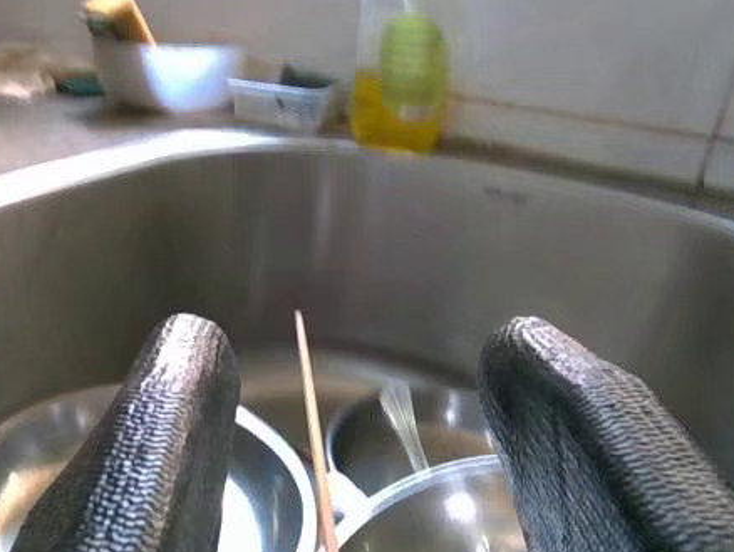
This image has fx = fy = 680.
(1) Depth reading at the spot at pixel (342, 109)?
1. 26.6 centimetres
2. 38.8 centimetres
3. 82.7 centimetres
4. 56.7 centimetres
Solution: 4
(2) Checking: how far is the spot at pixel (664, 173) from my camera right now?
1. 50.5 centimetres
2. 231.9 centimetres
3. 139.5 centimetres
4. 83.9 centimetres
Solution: 1
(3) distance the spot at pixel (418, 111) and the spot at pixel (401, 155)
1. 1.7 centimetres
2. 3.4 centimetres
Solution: 2
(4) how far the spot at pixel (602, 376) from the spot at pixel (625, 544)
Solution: 2.2 centimetres
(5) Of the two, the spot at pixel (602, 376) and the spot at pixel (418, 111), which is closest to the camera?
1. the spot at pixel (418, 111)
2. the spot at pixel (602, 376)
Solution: 2
